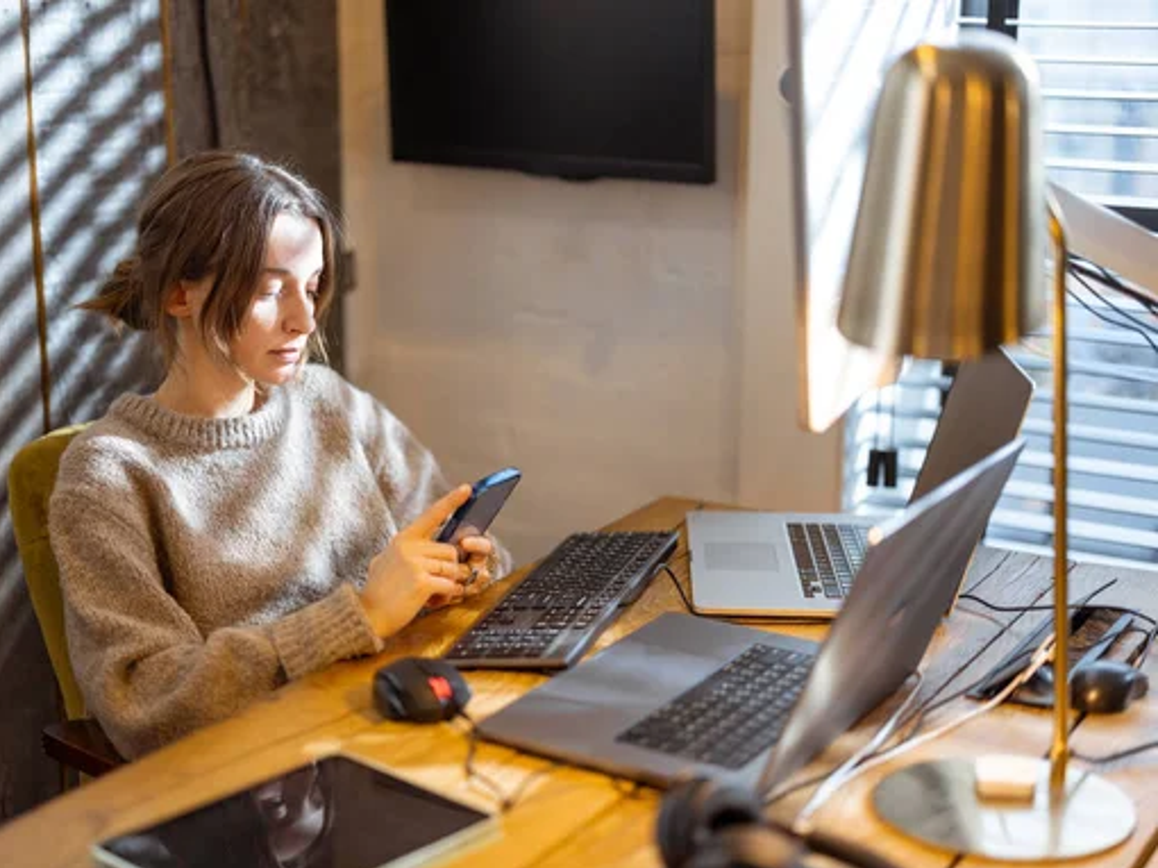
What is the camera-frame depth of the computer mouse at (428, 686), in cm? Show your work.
Opposite edges: (372, 690), (470, 690)
True span across the view: about 9.1 cm
Apparent span = 470 - 372 = 98 px
Focal length: about 1760 px
Depth = focal length * true span / apparent span = 1760 * 9.1 / 98 = 163.4 cm
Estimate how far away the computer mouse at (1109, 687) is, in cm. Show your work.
Opposite edges: (1070, 687), (1148, 687)
True span across the view: about 7.4 cm
Apparent span = 1148 - 1070 = 78 px
Depth = focal length * true span / apparent span = 1760 * 7.4 / 78 = 167.0 cm
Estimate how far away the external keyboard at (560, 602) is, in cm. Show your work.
Opposite edges: (443, 658), (677, 533)
True span across the view: about 29.0 cm
Apparent span = sqrt((677 - 443)^2 + (658 - 533)^2) = 265 px
Depth = focal length * true span / apparent span = 1760 * 29.0 / 265 = 192.6 cm
